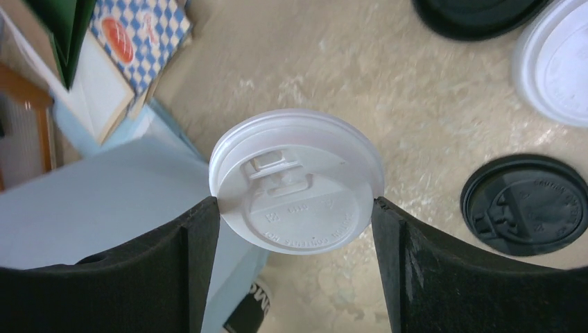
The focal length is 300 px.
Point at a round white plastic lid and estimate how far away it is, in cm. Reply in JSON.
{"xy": [297, 180], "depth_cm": 14.2}
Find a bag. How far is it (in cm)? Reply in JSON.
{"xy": [104, 202], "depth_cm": 27.7}
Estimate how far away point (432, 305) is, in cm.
8.1
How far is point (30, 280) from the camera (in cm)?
4.4
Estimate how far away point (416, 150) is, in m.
0.272
